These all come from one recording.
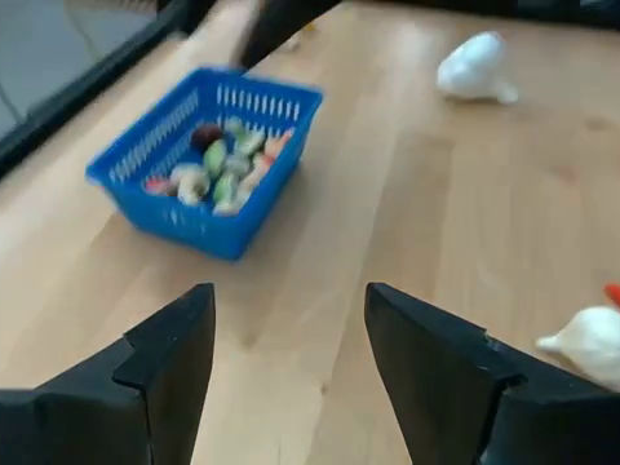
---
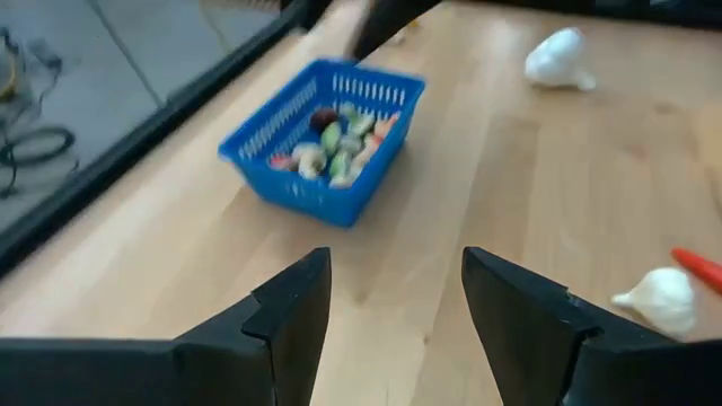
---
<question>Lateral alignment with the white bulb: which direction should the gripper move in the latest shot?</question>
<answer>right</answer>
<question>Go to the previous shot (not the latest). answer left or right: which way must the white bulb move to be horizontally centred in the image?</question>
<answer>left</answer>
